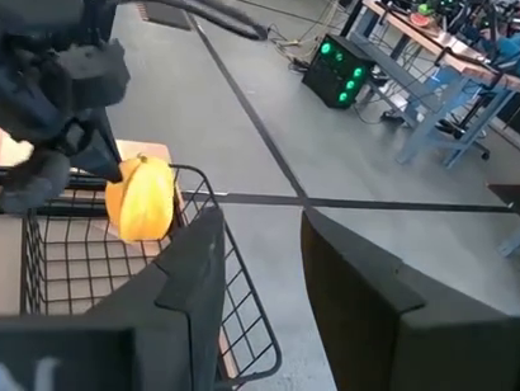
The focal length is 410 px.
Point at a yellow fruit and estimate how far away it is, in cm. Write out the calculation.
Position in the image: (138, 196)
Opposite edges: (140, 156), (140, 239)
Apparent span = 239 - 156 = 83 px
Real span ~ 8.7 cm
Depth = focal length * real span / apparent span = 410 * 8.7 / 83 = 43.0 cm
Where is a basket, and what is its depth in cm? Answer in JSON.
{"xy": [79, 262], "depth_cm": 52.6}
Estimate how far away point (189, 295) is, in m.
0.063
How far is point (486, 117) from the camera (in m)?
3.018
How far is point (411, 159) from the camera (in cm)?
321.3
